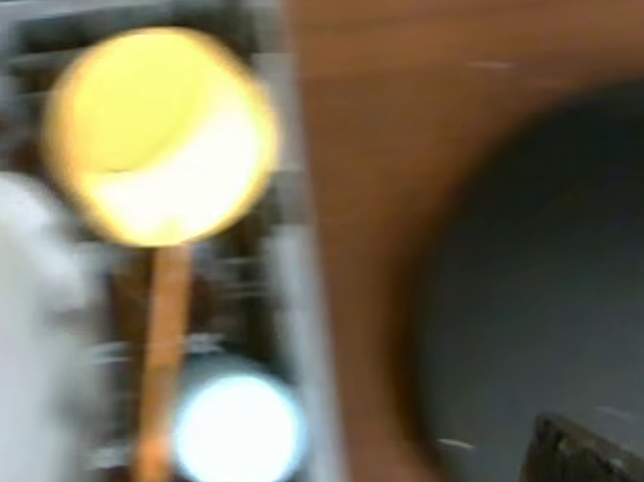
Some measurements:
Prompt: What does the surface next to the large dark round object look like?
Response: A brown, wood-like surface

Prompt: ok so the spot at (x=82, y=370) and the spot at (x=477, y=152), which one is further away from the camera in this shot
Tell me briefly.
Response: I'd go with the spot at (x=477, y=152).

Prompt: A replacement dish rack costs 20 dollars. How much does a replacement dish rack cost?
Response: A replacement dish rack costs 20 dollars.

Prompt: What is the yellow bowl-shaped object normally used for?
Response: Holding food

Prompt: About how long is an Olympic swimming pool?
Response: 50 metres

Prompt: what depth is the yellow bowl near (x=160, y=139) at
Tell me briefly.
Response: The yellow bowl near (x=160, y=139) sits about 30.8cm away.

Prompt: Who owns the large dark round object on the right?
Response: I can't tell from the photo who owns it.

